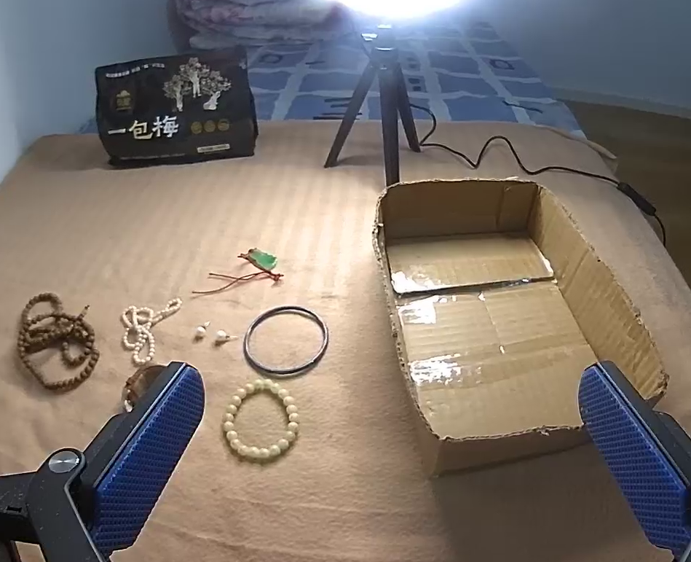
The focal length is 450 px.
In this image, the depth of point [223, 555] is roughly twenty-four centimetres.
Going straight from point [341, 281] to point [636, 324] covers twenty-six centimetres.
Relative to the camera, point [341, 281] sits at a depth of forty-one centimetres.
